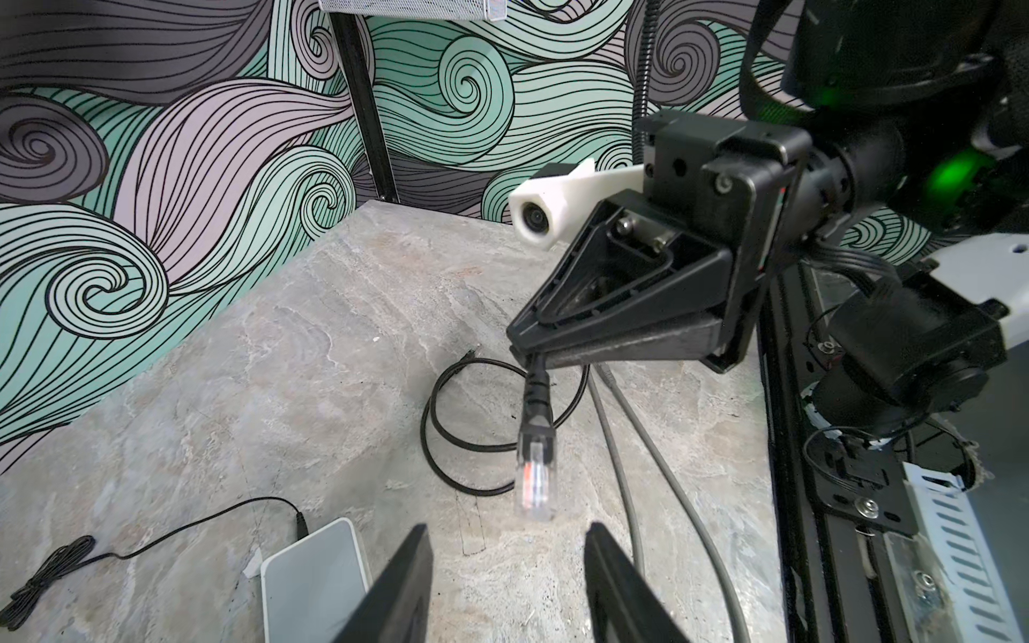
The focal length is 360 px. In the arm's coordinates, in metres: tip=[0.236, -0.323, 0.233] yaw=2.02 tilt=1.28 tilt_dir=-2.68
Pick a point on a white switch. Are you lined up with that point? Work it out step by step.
White switch: pixel (311, 579)
Where the gripper would land if lowered straight down: below the image
Offset right in the image: about -0.159 m
Offset up in the image: about 0.048 m
Image right, in the arm's axes = (cos(yaw), sin(yaw)) = (cos(2.02), sin(2.02)) = (-0.434, 0.901)
Image up, in the arm's axes = (-sin(yaw), cos(yaw)) = (-0.901, -0.434)
Move = offset right * image right + offset up * image up = -0.159 * (-0.434, 0.901) + 0.048 * (-0.901, -0.434) = (0.026, -0.164) m
Target = tip + move = (0.236, -0.323) + (0.026, -0.164) = (0.262, -0.487) m
Distance to move = sqrt(0.026^2 + (-0.164)^2) = 0.166 m
Lined up (within 0.02 m)? 0.166 >= 0.02, so no
